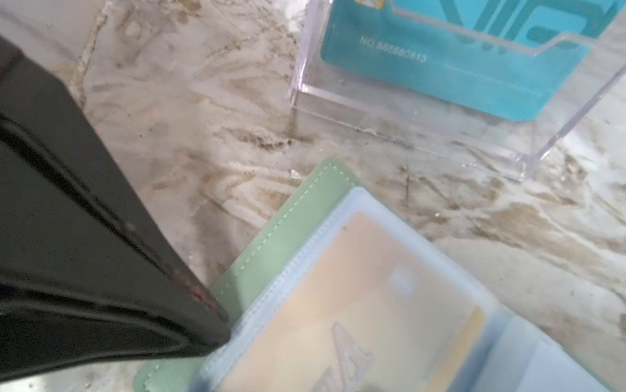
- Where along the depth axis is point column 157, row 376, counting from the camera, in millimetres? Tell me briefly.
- Point column 157, row 376 lies at roughly 93 millimetres from the camera.
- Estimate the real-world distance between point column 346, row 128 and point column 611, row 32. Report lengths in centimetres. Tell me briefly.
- Going straight from point column 346, row 128 to point column 611, row 32 covers 9.1 centimetres.
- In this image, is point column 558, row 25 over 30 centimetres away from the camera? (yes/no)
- no
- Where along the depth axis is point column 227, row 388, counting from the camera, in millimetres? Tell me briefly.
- Measured from the camera, point column 227, row 388 is 93 millimetres away.
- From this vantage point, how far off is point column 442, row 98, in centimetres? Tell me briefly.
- Point column 442, row 98 lies at roughly 15.2 centimetres from the camera.
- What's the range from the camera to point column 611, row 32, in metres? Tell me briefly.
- In this image, the depth of point column 611, row 32 is roughly 0.132 metres.
